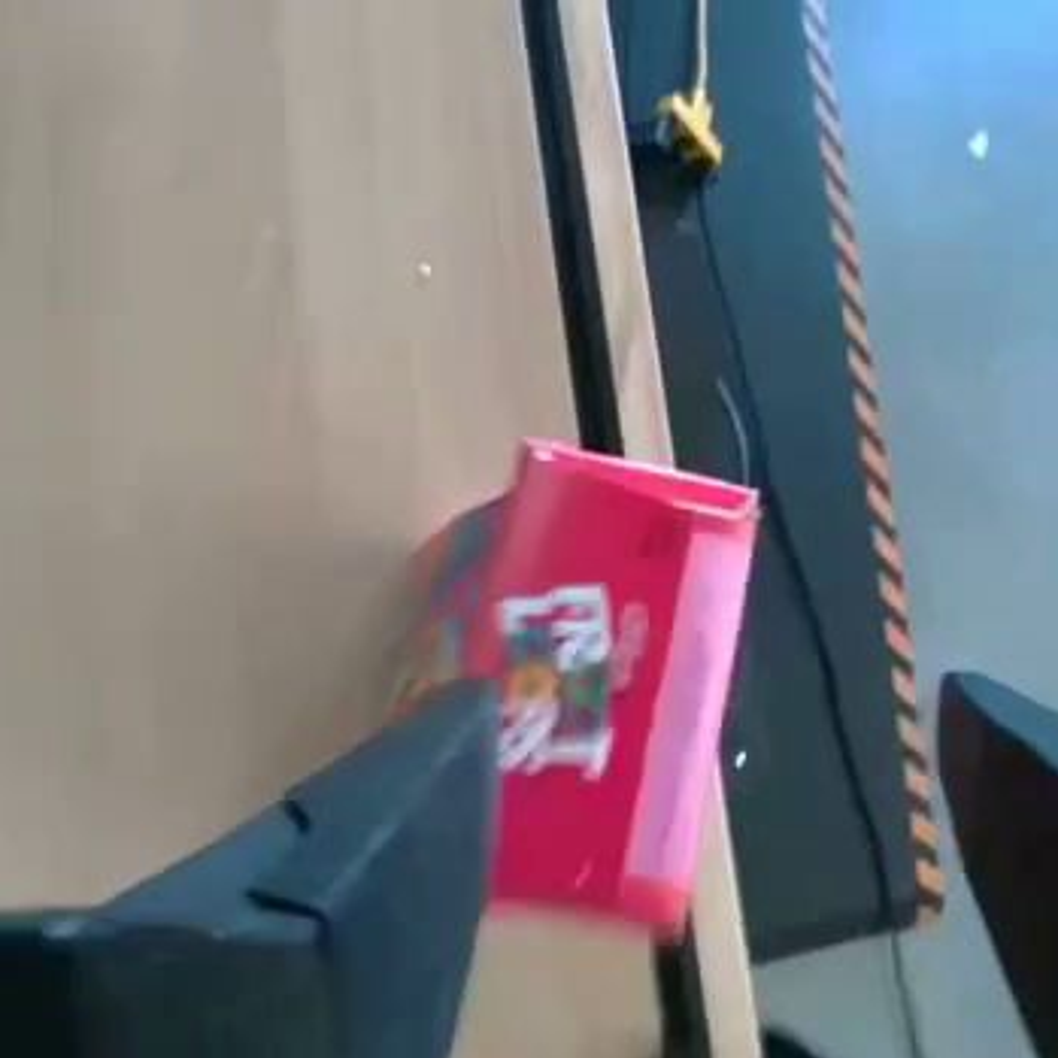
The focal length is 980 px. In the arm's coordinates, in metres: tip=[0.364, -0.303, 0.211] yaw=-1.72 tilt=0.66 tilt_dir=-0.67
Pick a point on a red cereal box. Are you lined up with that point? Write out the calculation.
Red cereal box: pixel (580, 577)
Going straight down, the gripper lands at: (604, 724)
Gap right in the image ~ -0.005 m
Gap up in the image ~ 0.021 m
Image right, in the arm's axes = (cos(yaw), sin(yaw)) = (cos(-1.72), sin(-1.72)) = (-0.149, -0.989)
Image up, in the arm's axes = (-sin(yaw), cos(yaw)) = (0.989, -0.149)
Move = gap right * image right + gap up * image up = -0.005 * (-0.149, -0.989) + 0.021 * (0.989, -0.149) = (0.022, 0.002) m
New position = tip + move = (0.364, -0.303) + (0.022, 0.002) = (0.386, -0.301) m
Length of the move = sqrt(0.022**2 + 0.002**2) = 0.022 m
Lined up (within 0.02 m)? 0.022 >= 0.02, so no
